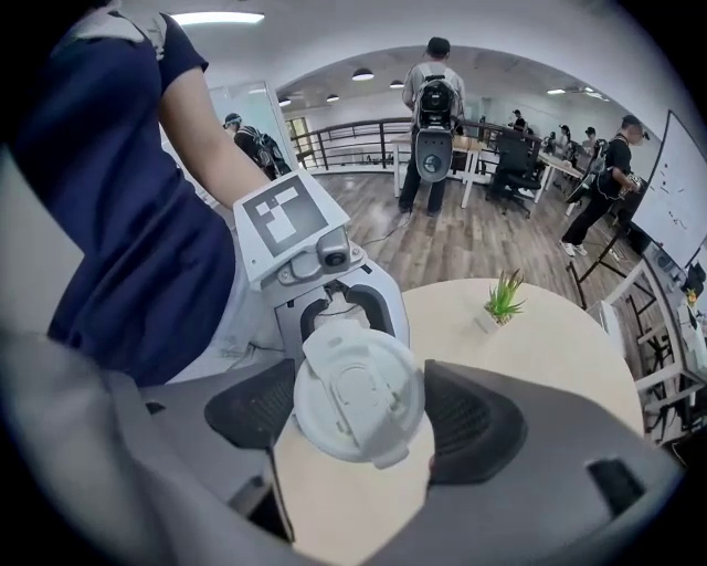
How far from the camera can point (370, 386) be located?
80 mm

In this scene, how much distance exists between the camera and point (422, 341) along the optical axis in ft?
0.877

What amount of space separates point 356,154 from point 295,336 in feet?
11.754

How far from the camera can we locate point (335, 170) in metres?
3.044

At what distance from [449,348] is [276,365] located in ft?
0.901

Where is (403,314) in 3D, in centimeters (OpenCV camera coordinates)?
(4.2, 3.2, 14.9)

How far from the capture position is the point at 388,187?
2297mm

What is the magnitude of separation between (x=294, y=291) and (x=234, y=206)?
9.1cm

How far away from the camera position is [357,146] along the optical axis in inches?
106.85

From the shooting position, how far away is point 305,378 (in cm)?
8.4

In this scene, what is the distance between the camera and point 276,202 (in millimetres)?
122

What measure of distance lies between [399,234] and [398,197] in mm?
822

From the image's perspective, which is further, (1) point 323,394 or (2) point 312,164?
(2) point 312,164

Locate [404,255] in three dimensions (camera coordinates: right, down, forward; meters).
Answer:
(0.404, -0.207, 1.393)

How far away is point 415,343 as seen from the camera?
0.873 feet

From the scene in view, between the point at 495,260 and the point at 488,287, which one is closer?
the point at 488,287

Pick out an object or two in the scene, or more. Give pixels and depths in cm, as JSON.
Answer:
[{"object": "lid", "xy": [359, 392], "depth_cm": 7.8}]

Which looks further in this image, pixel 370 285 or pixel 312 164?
pixel 312 164
